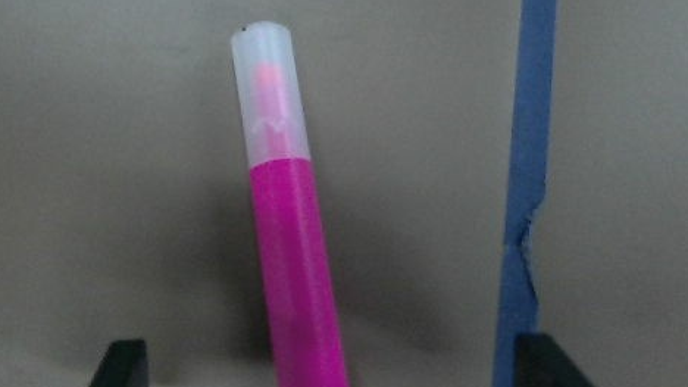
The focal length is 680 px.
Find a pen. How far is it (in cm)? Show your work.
Location: (291, 240)
Opposite edges: (260, 251), (324, 242)
Size in pixels = √((324 − 260)² + (251 − 242)²) = 65 px
True size ≈ 1.5 cm
Depth = focal length × true size / size in pixels = 680 × 1.5 / 65 = 15.7 cm
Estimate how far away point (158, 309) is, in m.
0.165
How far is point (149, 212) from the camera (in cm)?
17.1
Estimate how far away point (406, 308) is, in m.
0.167
